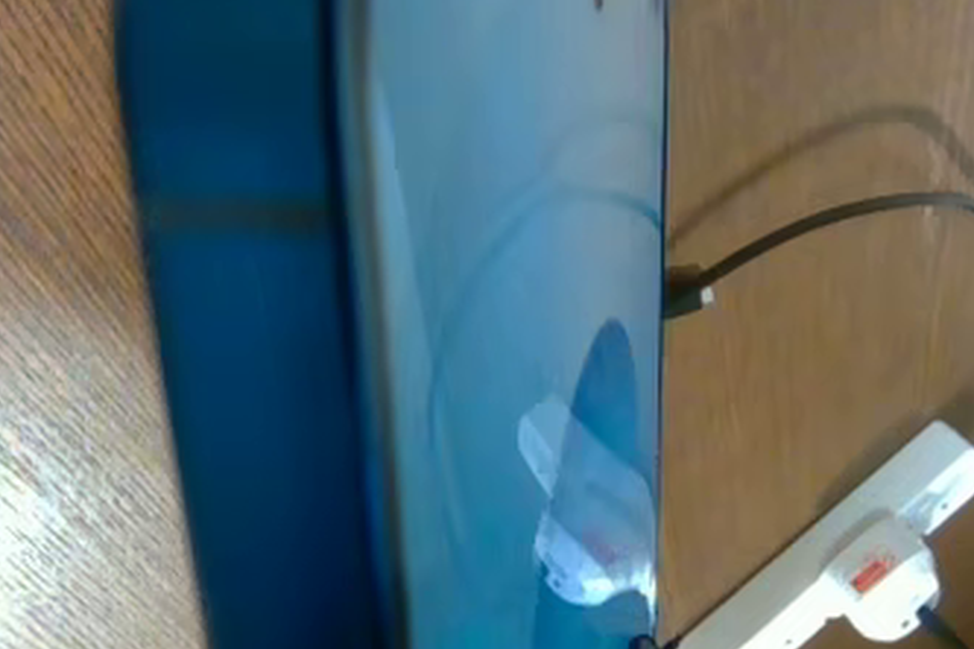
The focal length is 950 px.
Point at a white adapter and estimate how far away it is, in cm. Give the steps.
Position in the image: (858, 571)
Endpoints: (806, 534), (896, 638)
Apparent size = √((896 − 806)² + (638 − 534)²) = 138 px
True size ≈ 6.5 cm
Depth = focal length × true size ÷ apparent size = 950 × 6.5 ÷ 138 = 44.7 cm
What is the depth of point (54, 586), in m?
0.260
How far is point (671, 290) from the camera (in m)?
0.318
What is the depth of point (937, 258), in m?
0.394
